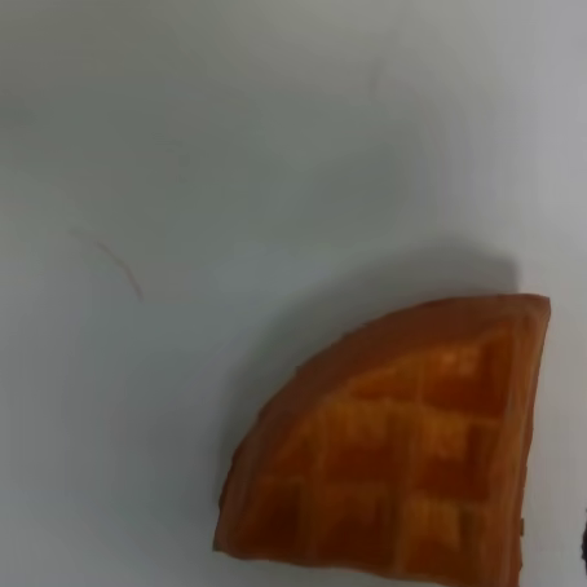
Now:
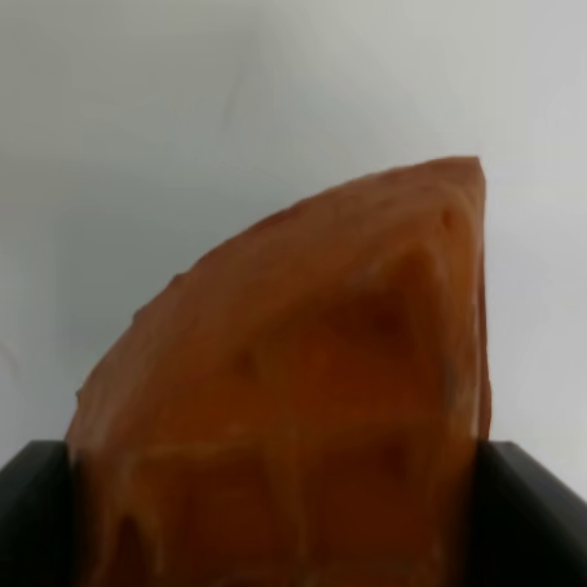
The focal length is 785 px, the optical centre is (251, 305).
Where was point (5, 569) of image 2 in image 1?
on the gripper
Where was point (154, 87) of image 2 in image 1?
[301, 44]
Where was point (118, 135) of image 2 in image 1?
[261, 87]
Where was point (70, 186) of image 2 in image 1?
[210, 132]
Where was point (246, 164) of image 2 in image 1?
[379, 126]
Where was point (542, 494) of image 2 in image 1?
on the gripper
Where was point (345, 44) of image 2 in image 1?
[491, 19]
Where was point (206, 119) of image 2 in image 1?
[346, 79]
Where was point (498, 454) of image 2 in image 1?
on the gripper
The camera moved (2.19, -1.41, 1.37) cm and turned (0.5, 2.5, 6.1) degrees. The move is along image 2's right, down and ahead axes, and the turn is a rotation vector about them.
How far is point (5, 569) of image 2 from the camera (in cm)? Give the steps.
Match in image 1: it moves with the camera, so can't triangulate
Depth by eye ≈ 9.7 cm
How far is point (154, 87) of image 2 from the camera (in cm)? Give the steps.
Match in image 1: (301, 44)
Lens distortion: small
Without the rotation = (301, 44) rotated by (-0.5, -2.5, -6.1) degrees = (239, 50)
Disparity in x = 239 − 154 = 85 px
Pixels from centre = 239 − 251 = -12 px
Depth = (focal length × move right − pixels from centre × move ahead) / disparity = (785 × 2.19 − (-12) × 1.37) / 85 = (1719.15 − (-16.44)) / 85 = 1735.59 / 85 = 20.4 cm
